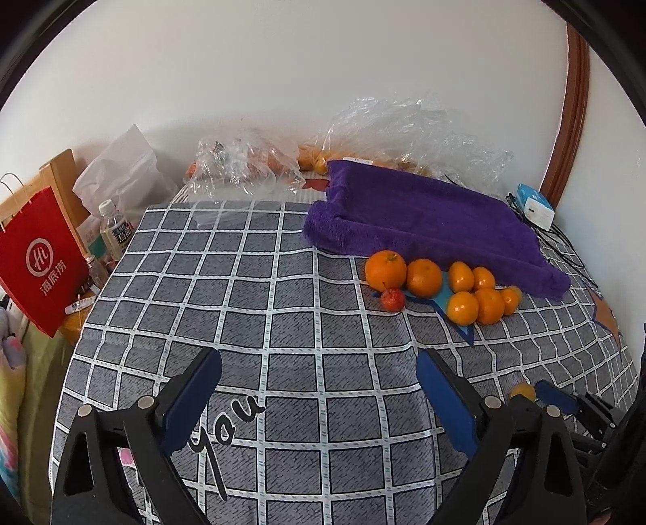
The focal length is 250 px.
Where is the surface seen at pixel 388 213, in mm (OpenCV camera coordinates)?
(101, -97, 343)

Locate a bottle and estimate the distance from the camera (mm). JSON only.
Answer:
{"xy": [115, 230], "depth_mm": 318}

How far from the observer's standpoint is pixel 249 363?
0.181 metres

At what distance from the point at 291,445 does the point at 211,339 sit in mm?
107

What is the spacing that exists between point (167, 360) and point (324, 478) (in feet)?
0.486

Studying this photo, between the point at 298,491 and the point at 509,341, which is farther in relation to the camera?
the point at 509,341

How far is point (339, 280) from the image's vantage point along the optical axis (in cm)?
25.1

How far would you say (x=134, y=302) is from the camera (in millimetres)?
203

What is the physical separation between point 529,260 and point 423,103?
38.6cm

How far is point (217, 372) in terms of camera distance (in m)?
0.096

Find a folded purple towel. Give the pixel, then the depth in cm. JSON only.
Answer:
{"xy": [424, 218], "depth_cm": 34.5}

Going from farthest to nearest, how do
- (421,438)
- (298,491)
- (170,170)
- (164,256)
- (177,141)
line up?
(170,170) → (177,141) → (164,256) → (421,438) → (298,491)

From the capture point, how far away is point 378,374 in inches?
7.17

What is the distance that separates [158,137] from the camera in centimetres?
43.9

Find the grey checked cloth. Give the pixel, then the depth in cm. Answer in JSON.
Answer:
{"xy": [283, 323], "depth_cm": 20.9}

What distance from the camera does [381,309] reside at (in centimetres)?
22.8

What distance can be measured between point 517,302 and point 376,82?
479 mm

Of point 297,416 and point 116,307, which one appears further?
point 116,307

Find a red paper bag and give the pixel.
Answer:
(38, 259)

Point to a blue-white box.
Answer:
(535, 204)

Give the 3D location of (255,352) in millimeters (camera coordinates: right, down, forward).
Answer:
(-51, 58, 189)

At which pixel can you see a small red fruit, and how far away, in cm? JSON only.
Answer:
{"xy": [393, 300], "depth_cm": 21.7}

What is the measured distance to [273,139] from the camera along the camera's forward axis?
395 millimetres
